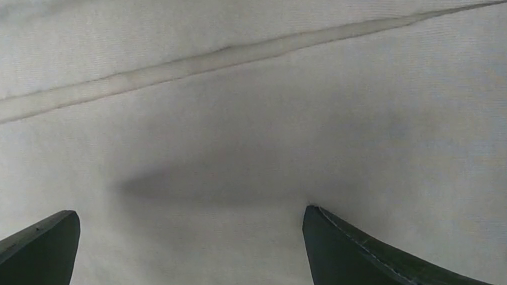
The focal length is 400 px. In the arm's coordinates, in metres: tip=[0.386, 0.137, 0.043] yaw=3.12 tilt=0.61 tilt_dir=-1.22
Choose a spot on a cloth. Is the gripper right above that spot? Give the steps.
Cloth: pixel (183, 84)
Spot straight below the gripper: (199, 203)
Offset right in the picture ≈ -0.005 m
Offset up in the picture ≈ 0.049 m
Picture right, in the arm's axes = (cos(yaw), sin(yaw)) = (cos(3.12), sin(3.12)) = (-1.000, 0.022)
Picture up, in the arm's axes = (-sin(yaw), cos(yaw)) = (-0.022, -1.000)
Move = offset right × picture right + offset up × picture up = -0.005 × (-1.000, 0.022) + 0.049 × (-0.022, -1.000) = (0.004, -0.049) m
Target = tip + move = (0.386, 0.137) + (0.004, -0.049) = (0.390, 0.088) m
Distance to move = √(0.004² + (-0.049)²) = 0.049 m
Lined up (within 0.02 m)? 0.049 ≥ 0.02, so no
